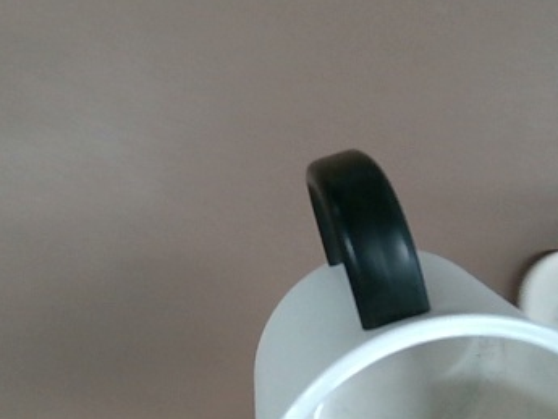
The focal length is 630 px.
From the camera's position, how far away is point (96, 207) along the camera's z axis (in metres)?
0.464

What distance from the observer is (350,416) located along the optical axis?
0.704 ft

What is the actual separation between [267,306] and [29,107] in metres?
0.223

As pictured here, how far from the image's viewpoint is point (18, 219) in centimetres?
46.9

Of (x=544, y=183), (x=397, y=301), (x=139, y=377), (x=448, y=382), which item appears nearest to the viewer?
(x=397, y=301)

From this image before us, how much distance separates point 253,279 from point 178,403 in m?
0.113

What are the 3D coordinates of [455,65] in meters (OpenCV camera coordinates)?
(0.123, -0.099, 0.440)

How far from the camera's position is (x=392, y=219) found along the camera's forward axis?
0.452 ft

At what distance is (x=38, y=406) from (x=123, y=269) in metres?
0.130

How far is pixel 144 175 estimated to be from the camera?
1.510 ft

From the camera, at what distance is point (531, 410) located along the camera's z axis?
0.604ft

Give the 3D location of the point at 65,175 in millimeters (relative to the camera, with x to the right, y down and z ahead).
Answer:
(-155, -24, 464)

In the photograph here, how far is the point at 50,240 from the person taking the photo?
1.537 ft

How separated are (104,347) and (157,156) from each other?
0.149 meters

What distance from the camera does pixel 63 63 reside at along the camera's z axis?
46.0 centimetres

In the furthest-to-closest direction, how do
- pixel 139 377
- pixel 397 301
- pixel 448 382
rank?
pixel 139 377 > pixel 448 382 > pixel 397 301

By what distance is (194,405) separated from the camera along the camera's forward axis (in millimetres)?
468

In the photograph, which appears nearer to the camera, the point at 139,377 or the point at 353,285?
the point at 353,285

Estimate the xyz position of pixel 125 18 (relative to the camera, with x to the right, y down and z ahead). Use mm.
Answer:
(-107, -132, 455)

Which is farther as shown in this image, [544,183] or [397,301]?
[544,183]

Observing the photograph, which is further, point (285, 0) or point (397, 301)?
point (285, 0)

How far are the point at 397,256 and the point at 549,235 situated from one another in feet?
1.150

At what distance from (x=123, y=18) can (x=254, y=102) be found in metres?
0.108
